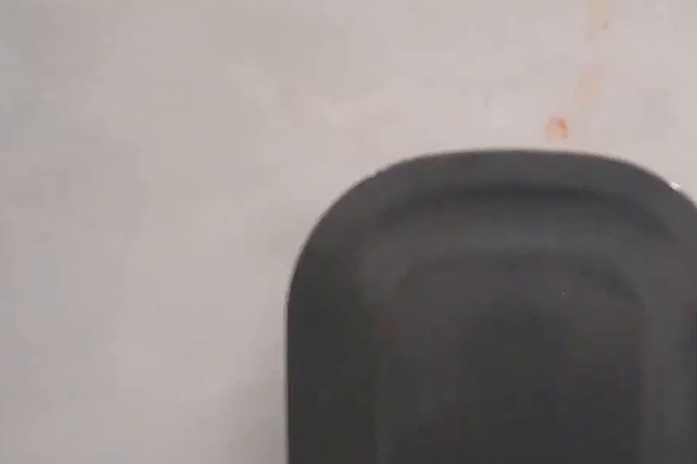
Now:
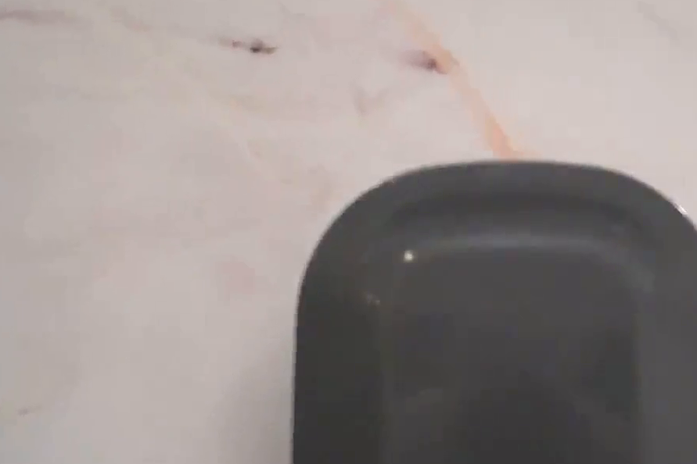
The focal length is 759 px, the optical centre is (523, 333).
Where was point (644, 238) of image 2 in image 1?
moved
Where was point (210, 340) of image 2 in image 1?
out of view
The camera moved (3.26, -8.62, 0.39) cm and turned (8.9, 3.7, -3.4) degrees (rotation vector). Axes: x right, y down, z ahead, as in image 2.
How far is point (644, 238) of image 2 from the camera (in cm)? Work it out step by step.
Same point in image 1: it moved, so can't triangulate
Depth by eye ≈ 9.6 cm
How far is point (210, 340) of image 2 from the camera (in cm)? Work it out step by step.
Same point in image 1: out of view, so can't triangulate
Depth by eye ≈ 12.0 cm
